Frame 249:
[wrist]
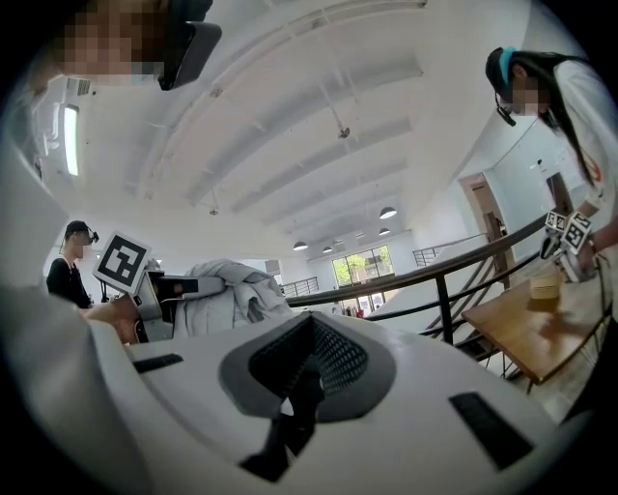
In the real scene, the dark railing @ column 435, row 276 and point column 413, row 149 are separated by 4.01 m, point to point.
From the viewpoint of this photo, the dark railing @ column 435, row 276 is 0.75 m away.
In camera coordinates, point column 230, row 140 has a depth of 2.26 m.
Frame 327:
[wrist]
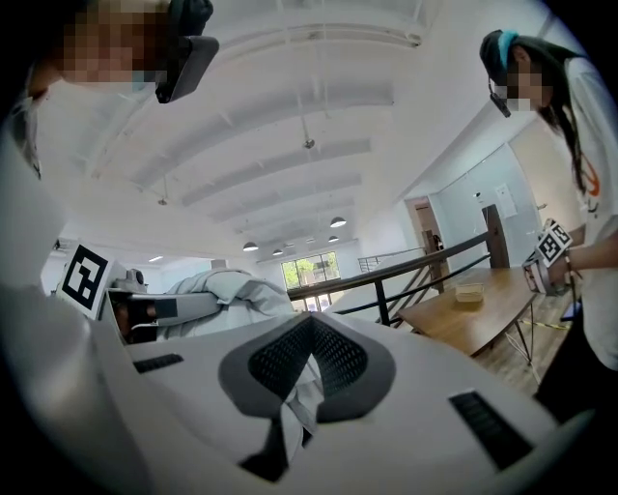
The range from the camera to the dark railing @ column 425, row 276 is 2.51 m.
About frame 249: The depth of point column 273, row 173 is 3.64 m.
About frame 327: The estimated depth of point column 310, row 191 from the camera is 4.91 m.
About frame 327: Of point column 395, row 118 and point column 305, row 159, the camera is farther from point column 305, row 159.
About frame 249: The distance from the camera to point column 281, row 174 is 3.73 m.
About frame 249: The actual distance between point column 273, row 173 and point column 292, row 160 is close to 0.63 m.
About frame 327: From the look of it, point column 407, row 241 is 3.78 m from the camera.
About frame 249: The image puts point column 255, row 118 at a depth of 1.99 m.
